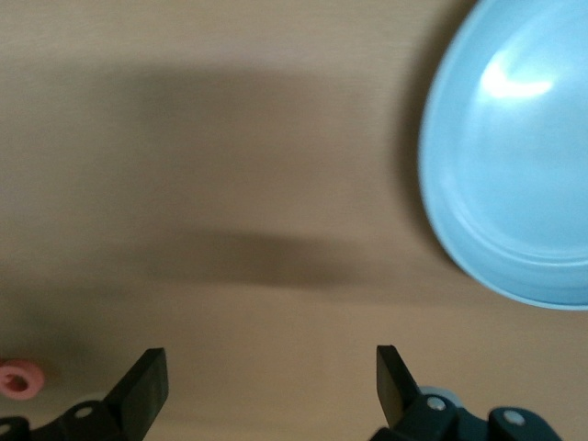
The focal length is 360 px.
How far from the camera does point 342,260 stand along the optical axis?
0.226 meters

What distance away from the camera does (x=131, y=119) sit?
19.8 centimetres

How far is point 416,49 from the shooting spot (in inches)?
7.10

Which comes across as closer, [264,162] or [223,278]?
[264,162]

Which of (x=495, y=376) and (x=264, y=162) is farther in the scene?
(x=495, y=376)

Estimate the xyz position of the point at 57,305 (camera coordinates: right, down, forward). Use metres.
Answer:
(-0.166, 0.058, 0.246)

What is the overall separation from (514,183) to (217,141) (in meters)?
0.170

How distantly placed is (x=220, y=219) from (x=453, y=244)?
0.136 m

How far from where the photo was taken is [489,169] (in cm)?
19.7

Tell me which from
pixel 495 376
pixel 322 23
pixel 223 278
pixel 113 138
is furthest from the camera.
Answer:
pixel 495 376

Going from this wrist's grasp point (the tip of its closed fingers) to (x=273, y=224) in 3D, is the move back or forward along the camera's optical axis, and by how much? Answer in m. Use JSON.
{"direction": "forward", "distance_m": 0.055}

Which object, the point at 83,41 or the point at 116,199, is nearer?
the point at 83,41

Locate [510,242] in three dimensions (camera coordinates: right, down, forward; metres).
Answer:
(0.128, 0.012, 0.210)

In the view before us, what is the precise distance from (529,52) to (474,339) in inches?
7.08

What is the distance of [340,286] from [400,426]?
142 mm

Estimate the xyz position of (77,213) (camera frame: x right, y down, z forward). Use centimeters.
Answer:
(-13.6, -0.5, 22.0)

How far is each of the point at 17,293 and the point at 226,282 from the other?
0.146m

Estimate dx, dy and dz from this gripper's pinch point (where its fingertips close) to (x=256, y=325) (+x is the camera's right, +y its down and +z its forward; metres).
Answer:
(-0.016, 0.012, 0.083)

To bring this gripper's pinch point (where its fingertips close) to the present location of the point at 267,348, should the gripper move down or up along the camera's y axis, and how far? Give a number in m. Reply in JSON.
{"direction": "down", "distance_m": 0.031}

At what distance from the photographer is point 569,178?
0.198 metres

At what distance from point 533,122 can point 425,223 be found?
0.077m

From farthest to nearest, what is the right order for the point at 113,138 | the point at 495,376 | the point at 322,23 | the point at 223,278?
1. the point at 495,376
2. the point at 223,278
3. the point at 113,138
4. the point at 322,23

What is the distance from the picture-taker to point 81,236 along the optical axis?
0.739 feet

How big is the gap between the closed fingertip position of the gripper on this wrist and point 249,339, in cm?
9.3

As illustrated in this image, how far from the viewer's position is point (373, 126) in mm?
195

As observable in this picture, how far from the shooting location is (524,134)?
191 mm

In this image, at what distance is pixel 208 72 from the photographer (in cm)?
18.8
